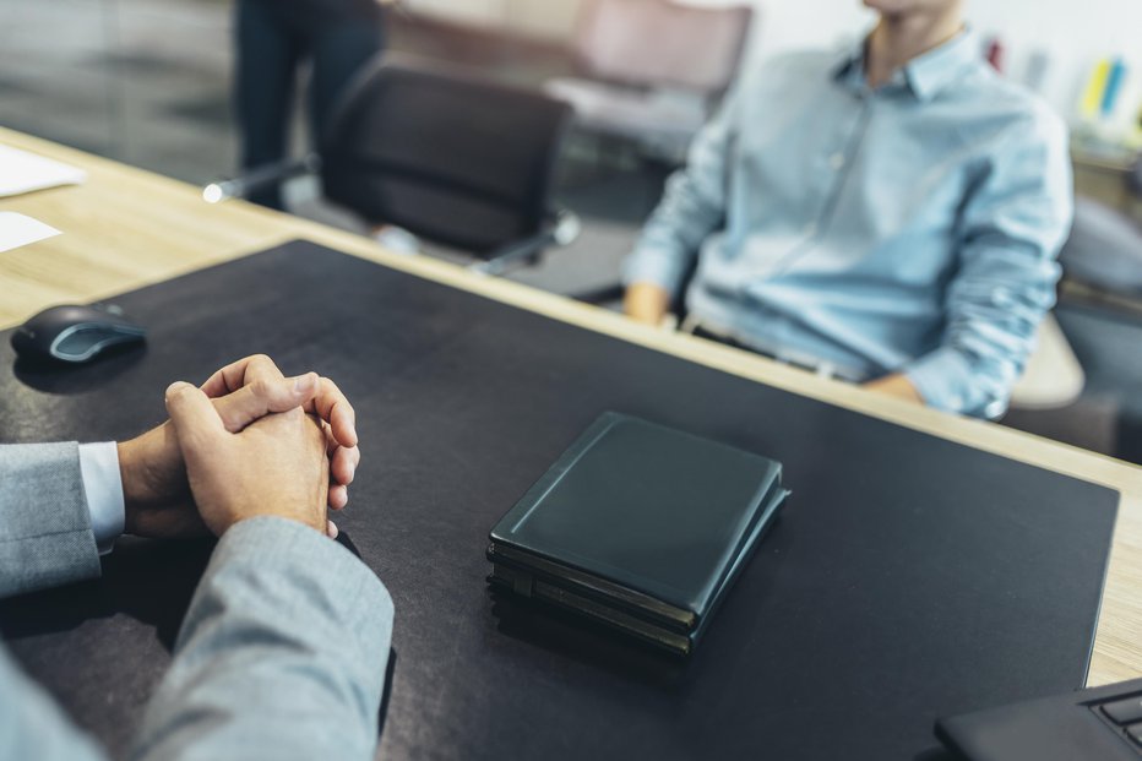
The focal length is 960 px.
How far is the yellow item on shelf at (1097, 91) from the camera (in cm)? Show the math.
Opposite edges: (1103, 57), (1087, 118)
Real size ≈ 24.4 cm
Size in the image = √((1103 - 1087)² + (118 - 57)²) = 63 px
Depth = focal length · real size / size in the image = 960 · 24.4 / 63 = 371.8 cm
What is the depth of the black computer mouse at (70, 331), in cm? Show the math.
Opposite edges: (10, 336), (145, 336)
Real size ≈ 13.6 cm
Size in the image = 145 - 10 = 135 px
Depth = focal length · real size / size in the image = 960 · 13.6 / 135 = 96.7 cm
